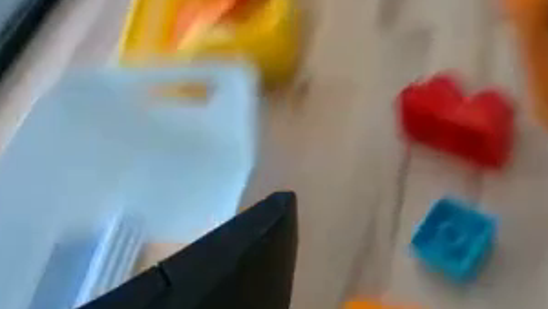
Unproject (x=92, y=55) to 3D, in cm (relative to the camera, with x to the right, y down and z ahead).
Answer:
(-14.6, -8.3, 51.9)

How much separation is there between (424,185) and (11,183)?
224 millimetres

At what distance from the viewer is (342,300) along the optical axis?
309 millimetres

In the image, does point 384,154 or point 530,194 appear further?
point 384,154

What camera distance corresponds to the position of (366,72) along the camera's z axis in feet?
1.291

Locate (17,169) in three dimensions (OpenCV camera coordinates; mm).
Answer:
(-136, 7, 354)

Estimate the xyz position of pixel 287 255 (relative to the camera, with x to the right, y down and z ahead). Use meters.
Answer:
(0.003, 0.016, 0.100)

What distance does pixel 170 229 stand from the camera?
37.1 cm

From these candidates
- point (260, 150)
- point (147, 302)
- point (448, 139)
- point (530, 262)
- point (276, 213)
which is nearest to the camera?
point (147, 302)

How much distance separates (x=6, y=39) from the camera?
0.546 m

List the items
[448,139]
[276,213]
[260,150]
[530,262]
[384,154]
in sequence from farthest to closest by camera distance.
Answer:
1. [260,150]
2. [384,154]
3. [448,139]
4. [530,262]
5. [276,213]

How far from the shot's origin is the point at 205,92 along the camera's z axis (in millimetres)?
351

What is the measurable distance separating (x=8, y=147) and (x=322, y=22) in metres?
0.218

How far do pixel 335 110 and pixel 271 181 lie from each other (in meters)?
0.062

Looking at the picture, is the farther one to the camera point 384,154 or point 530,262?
point 384,154

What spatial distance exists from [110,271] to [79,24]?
0.304 metres

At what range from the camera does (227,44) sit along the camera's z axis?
385 mm

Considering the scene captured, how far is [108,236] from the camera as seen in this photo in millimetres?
326

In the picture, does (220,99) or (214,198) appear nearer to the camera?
(220,99)

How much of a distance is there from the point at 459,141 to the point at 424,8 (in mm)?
135

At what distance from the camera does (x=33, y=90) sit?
519 mm

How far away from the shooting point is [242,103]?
33.4 centimetres

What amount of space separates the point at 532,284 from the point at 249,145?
0.156m
